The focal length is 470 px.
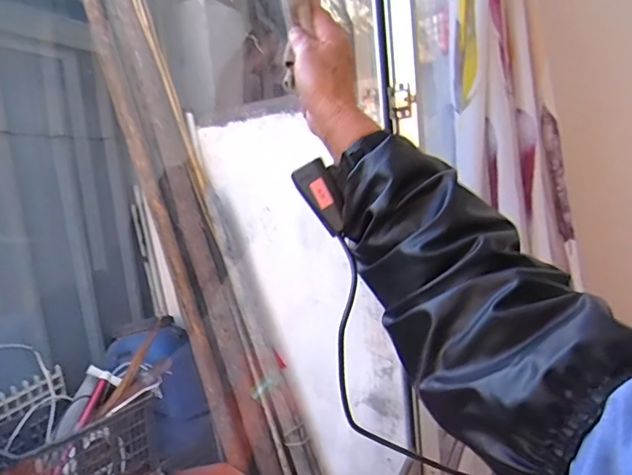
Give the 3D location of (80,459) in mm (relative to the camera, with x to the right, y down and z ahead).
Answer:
(-749, 705, 1477)

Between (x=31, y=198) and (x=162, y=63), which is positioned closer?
(x=31, y=198)

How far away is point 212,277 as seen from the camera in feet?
6.309

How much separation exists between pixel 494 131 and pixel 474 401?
0.806 meters

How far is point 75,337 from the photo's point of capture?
187.4 cm

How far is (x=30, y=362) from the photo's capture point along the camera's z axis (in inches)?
68.24

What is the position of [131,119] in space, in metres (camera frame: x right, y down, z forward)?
(-0.744, -0.473, 1.889)

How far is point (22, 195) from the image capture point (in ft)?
5.645

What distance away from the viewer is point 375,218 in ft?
1.215

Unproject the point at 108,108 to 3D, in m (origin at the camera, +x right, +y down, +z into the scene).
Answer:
(-0.912, -0.568, 2.060)

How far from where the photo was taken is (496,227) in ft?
1.183

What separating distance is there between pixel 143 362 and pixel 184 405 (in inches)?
9.21

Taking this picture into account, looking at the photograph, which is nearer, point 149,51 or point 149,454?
point 149,454

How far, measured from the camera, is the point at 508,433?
284mm

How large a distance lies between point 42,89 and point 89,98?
228 millimetres

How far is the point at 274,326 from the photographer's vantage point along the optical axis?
76.21 inches

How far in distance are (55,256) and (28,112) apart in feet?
1.809

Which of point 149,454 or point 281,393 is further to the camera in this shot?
point 281,393

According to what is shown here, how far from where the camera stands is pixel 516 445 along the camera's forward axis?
0.286 metres

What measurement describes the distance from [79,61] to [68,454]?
147.1 centimetres

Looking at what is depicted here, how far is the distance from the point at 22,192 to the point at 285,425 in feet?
4.403
